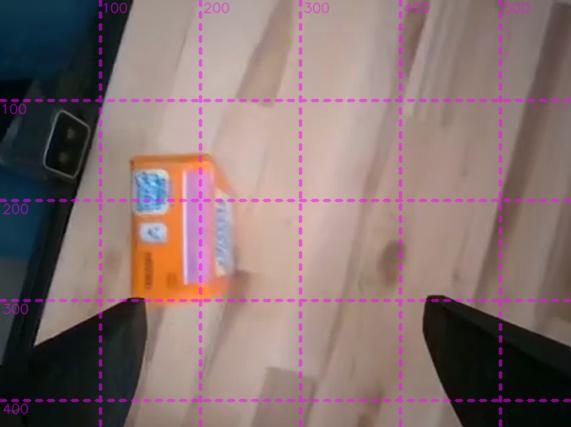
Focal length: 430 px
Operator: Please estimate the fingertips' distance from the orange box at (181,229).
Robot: ~10.9cm.
